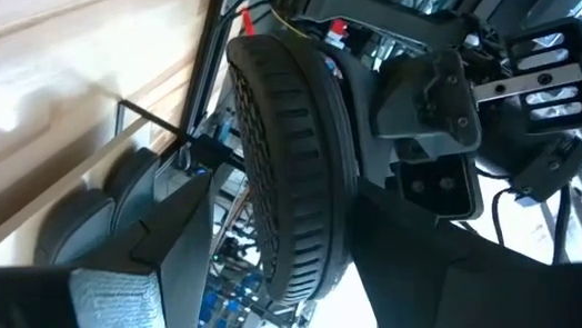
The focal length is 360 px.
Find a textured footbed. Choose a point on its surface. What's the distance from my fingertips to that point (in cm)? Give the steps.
Where the fingertips would meet: pixel (286, 186), depth: about 10.9 cm
Textured footbed: pixel (293, 121), depth: about 9.6 cm
Forward = object depth - fingertip depth = 9.6 - 10.9 = -1.3 cm
Right of the fingertips: about 0.1 cm
Down from the fingertips: about -1.9 cm
Total distance = sqrt(forward^2 + right^2 + down^2) = sqrt((-1.3)^2 + 0.1^2 + (-1.9)^2) = 2.3 cm
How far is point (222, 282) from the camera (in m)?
3.73
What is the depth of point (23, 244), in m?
0.31
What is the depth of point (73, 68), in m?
0.34
